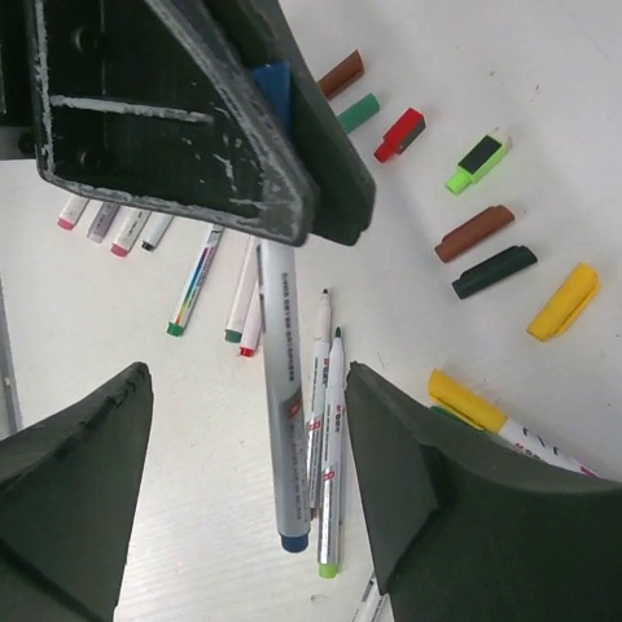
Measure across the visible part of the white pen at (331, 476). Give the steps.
Physical size ≈ 13.4 cm
Opposite edges: (327, 577), (337, 328)
Apparent size = √((337 − 327)² + (577 − 328)²) = 249 px
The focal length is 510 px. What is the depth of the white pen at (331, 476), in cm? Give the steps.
Depth = focal length × physical size ÷ apparent size = 510 × 13.4 ÷ 249 = 27.4 cm
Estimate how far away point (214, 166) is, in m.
0.118
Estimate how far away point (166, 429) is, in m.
0.331
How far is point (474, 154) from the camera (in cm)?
27.7
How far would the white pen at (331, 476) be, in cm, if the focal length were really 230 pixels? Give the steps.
Depth = focal length × physical size ÷ apparent size = 230 × 13.4 ÷ 249 = 12.4 cm
